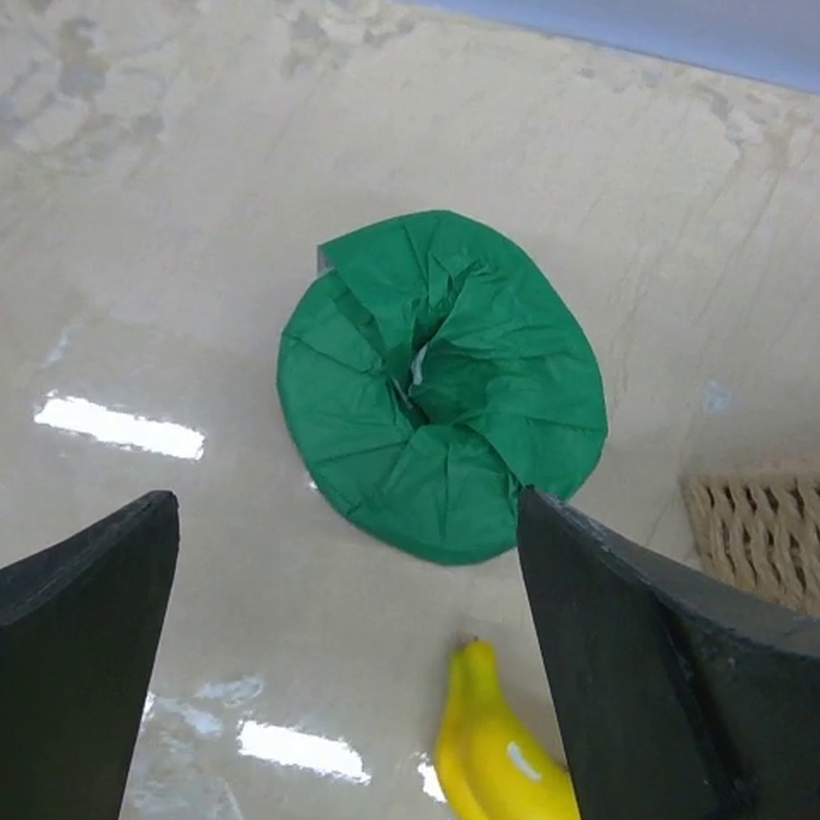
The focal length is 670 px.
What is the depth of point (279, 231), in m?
0.35
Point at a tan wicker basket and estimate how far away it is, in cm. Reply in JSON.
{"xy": [791, 533], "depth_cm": 25.8}
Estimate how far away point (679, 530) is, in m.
0.33
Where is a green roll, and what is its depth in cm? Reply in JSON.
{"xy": [438, 374], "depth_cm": 23.0}
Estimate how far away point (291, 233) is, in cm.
34.9
